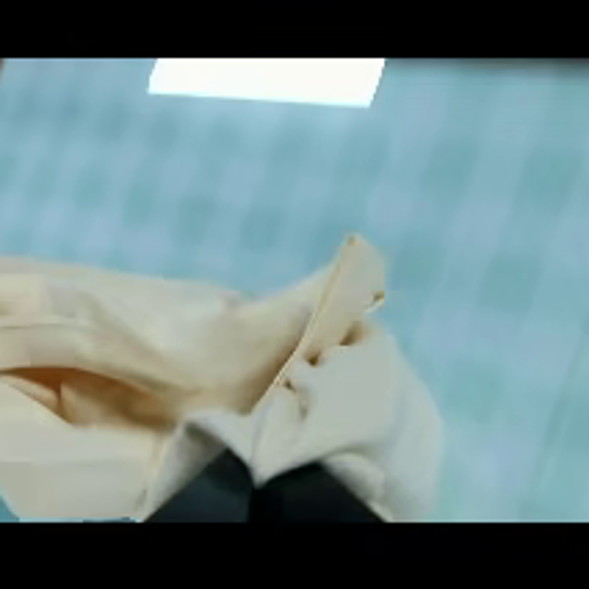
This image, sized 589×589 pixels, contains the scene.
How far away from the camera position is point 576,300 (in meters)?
0.463

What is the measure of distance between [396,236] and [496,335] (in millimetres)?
113

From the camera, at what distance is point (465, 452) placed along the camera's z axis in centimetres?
46.7

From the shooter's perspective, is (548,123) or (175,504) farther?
(548,123)

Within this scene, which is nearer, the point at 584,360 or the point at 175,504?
the point at 175,504

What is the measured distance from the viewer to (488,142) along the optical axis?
1.659 feet

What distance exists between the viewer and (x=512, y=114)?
1.649ft

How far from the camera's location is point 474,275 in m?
0.496

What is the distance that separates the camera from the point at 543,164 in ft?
1.592

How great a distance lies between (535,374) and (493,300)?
0.062 m

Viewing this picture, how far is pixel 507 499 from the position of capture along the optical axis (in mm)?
454

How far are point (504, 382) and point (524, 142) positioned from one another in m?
0.181

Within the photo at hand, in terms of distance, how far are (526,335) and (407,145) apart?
182 millimetres

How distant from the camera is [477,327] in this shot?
1.597 feet

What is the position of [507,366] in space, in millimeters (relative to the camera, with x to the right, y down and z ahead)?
(156, 53, 474)

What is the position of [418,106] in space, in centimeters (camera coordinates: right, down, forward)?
(10.1, -15.4, 53.5)

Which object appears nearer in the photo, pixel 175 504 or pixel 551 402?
pixel 175 504

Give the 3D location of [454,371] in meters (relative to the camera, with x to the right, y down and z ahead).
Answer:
(0.121, 0.059, 0.488)

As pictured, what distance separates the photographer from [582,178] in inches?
18.61

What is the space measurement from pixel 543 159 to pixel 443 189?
0.240ft

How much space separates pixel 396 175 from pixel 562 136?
0.123m
